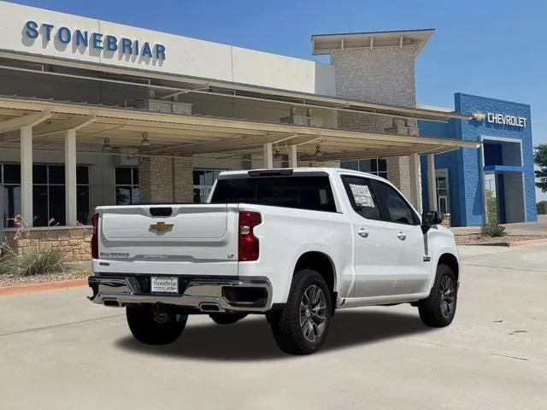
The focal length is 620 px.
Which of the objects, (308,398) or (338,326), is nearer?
(308,398)

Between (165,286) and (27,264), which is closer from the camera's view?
(165,286)

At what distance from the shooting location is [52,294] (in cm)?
1195

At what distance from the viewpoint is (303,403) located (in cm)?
479

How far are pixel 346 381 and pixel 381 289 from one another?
2.09m

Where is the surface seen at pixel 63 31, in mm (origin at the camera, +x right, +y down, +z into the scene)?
(-7373, -6112, 21938)

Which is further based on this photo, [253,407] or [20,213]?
[20,213]

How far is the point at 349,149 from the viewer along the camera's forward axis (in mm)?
28219

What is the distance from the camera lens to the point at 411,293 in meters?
7.76

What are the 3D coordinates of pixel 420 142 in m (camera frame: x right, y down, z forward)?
(6.25, -2.68, 26.62)

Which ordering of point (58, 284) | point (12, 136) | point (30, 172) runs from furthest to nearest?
1. point (12, 136)
2. point (30, 172)
3. point (58, 284)

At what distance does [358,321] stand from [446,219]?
899 inches

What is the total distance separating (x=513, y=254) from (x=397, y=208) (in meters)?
12.6

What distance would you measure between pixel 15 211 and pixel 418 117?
19.9 meters

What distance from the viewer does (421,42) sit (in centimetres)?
3359

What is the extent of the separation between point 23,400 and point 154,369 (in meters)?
1.25

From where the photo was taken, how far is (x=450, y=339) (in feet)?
24.0

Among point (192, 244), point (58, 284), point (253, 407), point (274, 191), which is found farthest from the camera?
point (58, 284)

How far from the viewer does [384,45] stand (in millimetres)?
33500

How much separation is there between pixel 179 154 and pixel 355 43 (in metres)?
12.0

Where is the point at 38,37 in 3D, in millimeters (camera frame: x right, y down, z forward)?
(-8056, -5746, 21359)

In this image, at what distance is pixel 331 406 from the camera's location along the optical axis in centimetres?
473

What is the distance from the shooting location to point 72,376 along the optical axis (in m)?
5.76
